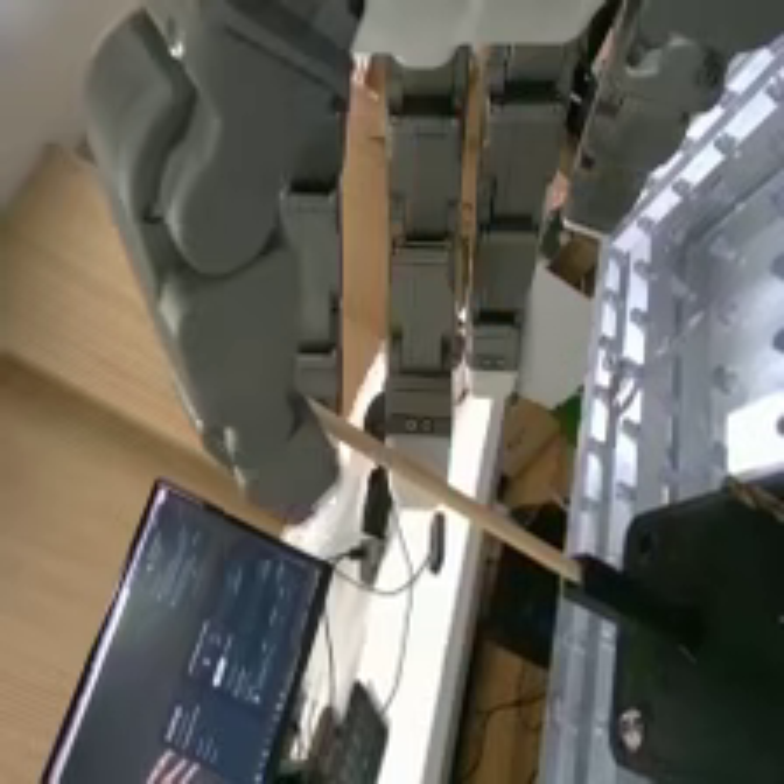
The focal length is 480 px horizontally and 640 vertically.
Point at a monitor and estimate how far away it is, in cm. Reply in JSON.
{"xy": [197, 663], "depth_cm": 76.6}
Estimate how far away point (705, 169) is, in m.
0.239
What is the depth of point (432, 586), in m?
0.587
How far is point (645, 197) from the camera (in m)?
0.281
